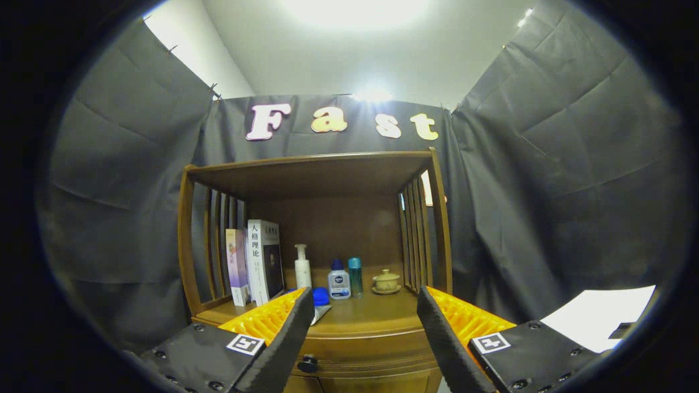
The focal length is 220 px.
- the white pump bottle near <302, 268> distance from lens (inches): 23
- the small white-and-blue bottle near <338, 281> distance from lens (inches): 22
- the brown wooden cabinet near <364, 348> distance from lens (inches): 12
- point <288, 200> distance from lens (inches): 29
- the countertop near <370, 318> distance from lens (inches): 16
